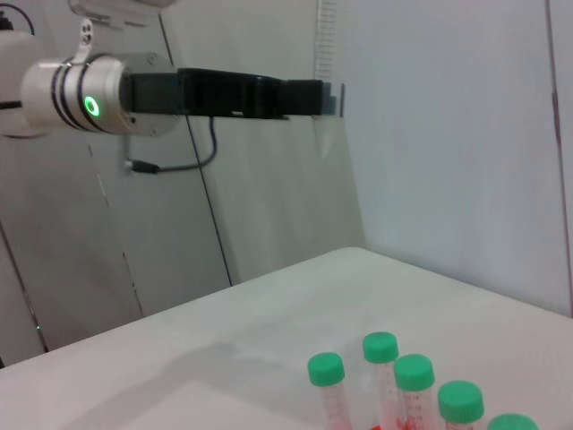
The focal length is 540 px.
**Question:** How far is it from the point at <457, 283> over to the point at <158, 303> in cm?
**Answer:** Approximately 166cm.

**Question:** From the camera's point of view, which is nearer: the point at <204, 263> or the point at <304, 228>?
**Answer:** The closer one is the point at <304, 228>.

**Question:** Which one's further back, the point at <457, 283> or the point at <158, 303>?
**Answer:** My answer is the point at <158, 303>.

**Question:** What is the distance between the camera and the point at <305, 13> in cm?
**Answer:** It's roughly 116cm from the lens.

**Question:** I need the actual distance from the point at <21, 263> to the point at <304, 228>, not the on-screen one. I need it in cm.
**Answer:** Just about 113cm.

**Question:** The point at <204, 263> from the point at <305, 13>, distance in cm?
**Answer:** Estimated: 130cm.

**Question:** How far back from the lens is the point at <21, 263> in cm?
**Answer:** Depth: 197cm.

